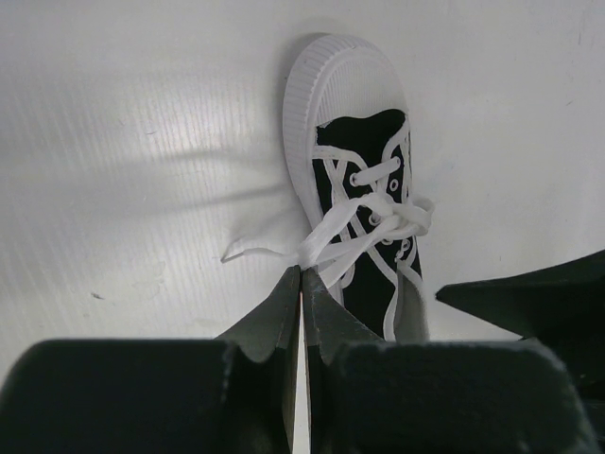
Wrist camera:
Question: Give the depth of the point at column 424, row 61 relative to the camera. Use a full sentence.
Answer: The image puts the point at column 424, row 61 at a depth of 30.5cm.

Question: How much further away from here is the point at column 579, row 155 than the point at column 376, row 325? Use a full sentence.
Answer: Relative to the point at column 376, row 325, the point at column 579, row 155 is further back by 22.6cm.

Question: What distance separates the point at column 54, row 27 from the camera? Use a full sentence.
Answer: From the look of it, the point at column 54, row 27 is 17.7cm from the camera.

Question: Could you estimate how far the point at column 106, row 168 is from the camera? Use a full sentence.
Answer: The point at column 106, row 168 has a depth from the camera of 20.7cm.

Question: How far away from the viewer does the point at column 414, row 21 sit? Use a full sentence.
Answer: The image puts the point at column 414, row 21 at a depth of 28.7cm.

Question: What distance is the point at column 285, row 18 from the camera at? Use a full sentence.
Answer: The distance from the camera to the point at column 285, row 18 is 23.4cm.

